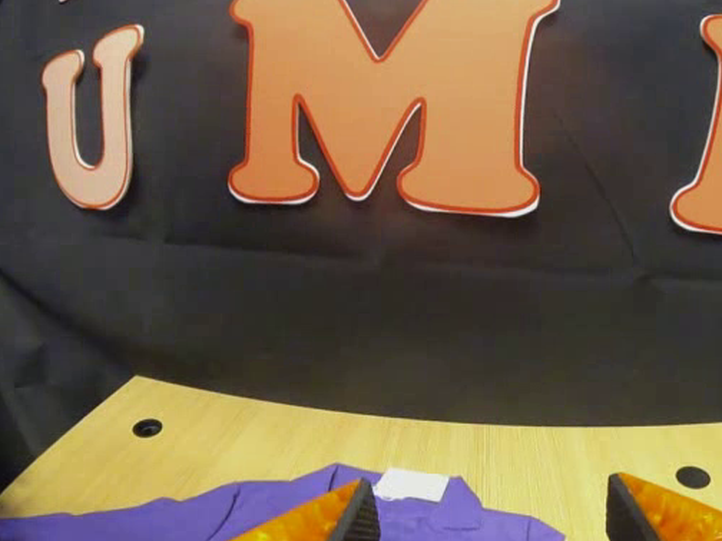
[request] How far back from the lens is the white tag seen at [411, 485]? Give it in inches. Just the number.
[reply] 20.2
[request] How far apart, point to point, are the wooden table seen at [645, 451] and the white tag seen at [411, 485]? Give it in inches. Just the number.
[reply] 14.1
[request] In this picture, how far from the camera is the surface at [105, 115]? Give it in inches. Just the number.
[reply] 21.1
